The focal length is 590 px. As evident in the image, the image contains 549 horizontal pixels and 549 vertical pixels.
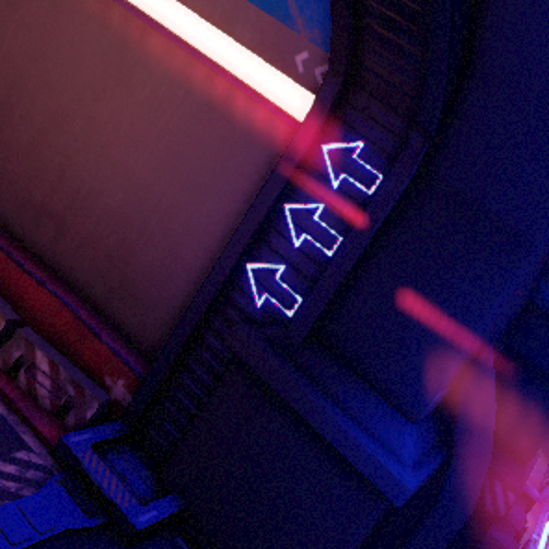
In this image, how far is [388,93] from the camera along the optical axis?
1045 cm

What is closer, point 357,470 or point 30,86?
point 357,470

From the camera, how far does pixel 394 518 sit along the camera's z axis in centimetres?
1236

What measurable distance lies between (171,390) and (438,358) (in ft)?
19.4

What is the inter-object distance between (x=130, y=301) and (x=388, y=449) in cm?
722

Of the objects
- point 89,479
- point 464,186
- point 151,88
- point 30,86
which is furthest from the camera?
point 30,86

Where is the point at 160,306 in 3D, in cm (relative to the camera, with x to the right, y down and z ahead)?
(-243, 70, 1418)

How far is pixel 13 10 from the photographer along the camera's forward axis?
15418mm

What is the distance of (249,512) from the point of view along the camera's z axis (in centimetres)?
1175

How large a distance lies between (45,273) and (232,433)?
6.55 meters

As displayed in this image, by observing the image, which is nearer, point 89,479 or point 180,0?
point 89,479

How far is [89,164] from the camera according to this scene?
14974 mm

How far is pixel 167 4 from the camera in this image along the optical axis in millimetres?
14089

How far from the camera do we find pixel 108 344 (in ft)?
46.6

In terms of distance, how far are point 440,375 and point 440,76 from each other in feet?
16.6

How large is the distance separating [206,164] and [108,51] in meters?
3.75

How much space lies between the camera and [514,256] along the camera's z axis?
31.2 feet

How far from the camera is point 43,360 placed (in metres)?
13.5

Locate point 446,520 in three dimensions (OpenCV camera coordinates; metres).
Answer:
(3.46, 4.86, 11.52)

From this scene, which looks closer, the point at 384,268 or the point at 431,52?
the point at 431,52

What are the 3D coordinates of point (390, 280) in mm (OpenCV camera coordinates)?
(2189, 104, 10721)

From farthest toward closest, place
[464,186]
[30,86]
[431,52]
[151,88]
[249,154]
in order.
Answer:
[30,86]
[151,88]
[249,154]
[464,186]
[431,52]

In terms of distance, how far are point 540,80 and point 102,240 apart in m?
10.6
